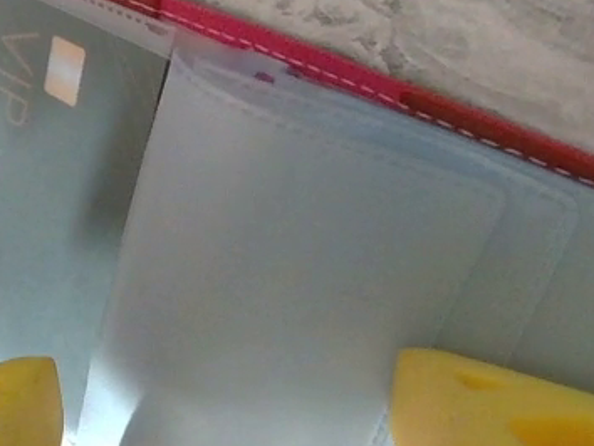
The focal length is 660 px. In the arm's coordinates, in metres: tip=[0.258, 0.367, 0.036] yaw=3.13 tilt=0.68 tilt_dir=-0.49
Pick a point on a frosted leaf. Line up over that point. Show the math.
Frosted leaf: pixel (269, 270)
Where the gripper would land: (249, 367)
Error right in the picture ~ 0.004 m
Error up in the picture ~ 0.016 m
Picture right, in the arm's axes = (cos(yaw), sin(yaw)) = (cos(3.13), sin(3.13)) = (-1.000, 0.012)
Picture up, in the arm's axes = (-sin(yaw), cos(yaw)) = (-0.012, -1.000)
Move = error right * picture right + error up * picture up = 0.004 * (-1.000, 0.012) + 0.016 * (-0.012, -1.000) = (-0.004, -0.016) m
Target = tip + move = (0.258, 0.367) + (-0.004, -0.016) = (0.254, 0.351) m
Length of the move = sqrt((-0.004)**2 + (-0.016)**2) = 0.016 m
Lined up before the move (within 0.02 m)? 0.016 < 0.02, so yes
